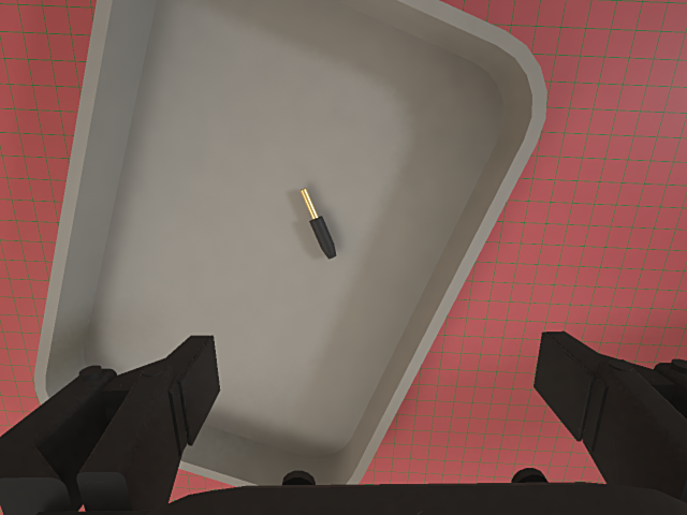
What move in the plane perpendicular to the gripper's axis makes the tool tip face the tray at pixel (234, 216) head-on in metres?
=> 0.073 to the left / 0.026 up
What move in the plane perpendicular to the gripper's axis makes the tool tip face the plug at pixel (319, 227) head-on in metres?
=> 0.024 to the left / 0.021 up
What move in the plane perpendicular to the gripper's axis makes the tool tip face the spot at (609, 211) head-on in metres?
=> 0.142 to the right / 0.028 up
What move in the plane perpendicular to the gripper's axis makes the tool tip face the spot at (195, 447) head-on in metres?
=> 0.105 to the left / 0.121 down
